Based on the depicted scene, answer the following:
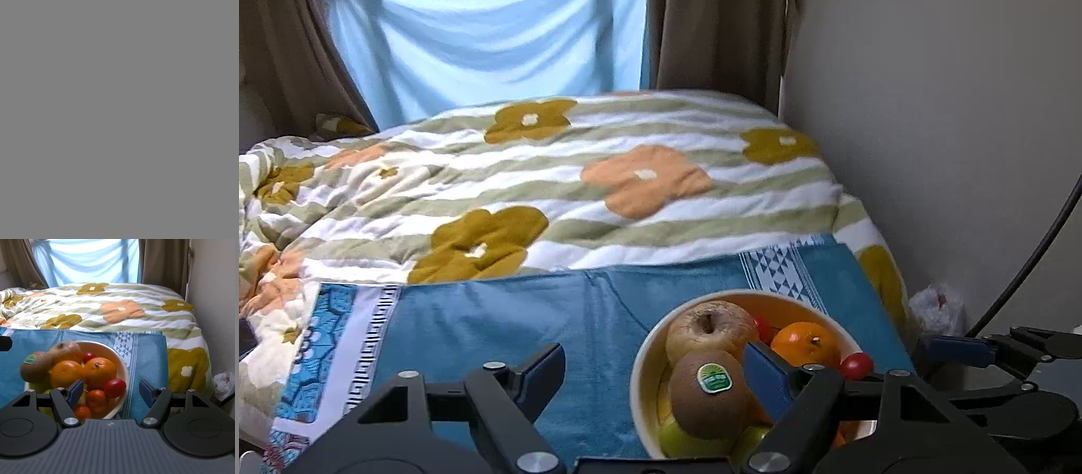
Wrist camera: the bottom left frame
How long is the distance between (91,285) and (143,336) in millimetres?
1031

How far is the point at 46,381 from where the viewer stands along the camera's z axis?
0.650 ft

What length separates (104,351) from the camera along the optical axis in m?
0.28

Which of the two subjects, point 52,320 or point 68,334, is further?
point 52,320

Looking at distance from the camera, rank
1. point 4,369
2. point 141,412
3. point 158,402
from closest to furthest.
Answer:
point 158,402, point 141,412, point 4,369

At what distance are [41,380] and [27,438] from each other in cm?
17.6

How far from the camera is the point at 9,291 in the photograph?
98.2 centimetres

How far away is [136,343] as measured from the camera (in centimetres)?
33.4

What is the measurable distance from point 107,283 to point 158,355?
1.04 m

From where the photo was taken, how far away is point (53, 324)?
76.5 cm

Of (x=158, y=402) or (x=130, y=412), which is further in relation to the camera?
(x=130, y=412)

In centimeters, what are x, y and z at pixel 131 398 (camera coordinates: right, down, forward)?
(2.6, 7.7, 23.6)

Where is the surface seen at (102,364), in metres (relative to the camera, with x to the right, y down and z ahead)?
(-0.026, 0.015, 0.228)

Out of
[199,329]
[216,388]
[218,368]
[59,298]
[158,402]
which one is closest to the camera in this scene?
[158,402]

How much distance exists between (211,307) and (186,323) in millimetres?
347

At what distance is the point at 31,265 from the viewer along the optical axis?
3.752 feet

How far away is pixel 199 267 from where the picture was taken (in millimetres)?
773

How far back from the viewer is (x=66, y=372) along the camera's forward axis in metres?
0.19

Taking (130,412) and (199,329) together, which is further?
(199,329)

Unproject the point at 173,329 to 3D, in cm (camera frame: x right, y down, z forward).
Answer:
(29.2, -14.0, 65.3)

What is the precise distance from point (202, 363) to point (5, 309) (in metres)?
1.53

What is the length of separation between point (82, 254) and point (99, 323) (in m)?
1.11

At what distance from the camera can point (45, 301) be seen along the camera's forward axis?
976mm
